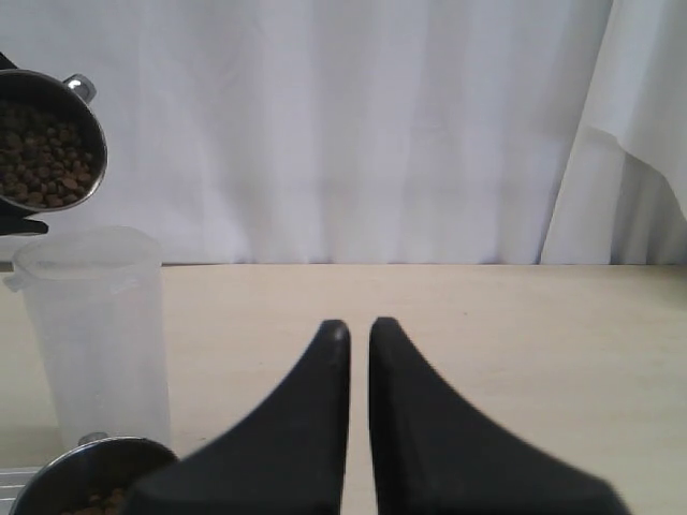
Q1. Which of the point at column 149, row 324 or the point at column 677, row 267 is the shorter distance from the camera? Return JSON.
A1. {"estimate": "point at column 149, row 324"}

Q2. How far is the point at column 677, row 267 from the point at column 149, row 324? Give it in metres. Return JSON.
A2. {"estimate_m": 0.742}

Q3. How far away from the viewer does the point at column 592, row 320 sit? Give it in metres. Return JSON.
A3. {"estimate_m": 0.619}

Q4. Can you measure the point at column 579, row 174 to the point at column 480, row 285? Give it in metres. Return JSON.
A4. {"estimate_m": 0.196}

